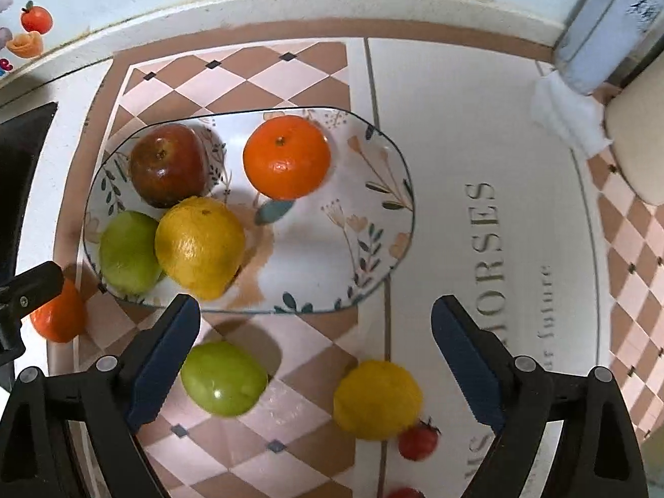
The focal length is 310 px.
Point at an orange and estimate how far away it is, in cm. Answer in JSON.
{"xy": [286, 154], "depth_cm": 20.2}
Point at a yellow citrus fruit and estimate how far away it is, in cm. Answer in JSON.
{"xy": [199, 241], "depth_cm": 17.8}
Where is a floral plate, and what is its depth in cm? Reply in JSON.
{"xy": [317, 253], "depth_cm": 22.7}
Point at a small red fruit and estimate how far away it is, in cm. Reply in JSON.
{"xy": [419, 440], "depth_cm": 16.8}
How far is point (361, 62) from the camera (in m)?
0.29
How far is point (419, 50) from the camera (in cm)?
29.4
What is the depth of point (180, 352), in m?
0.09
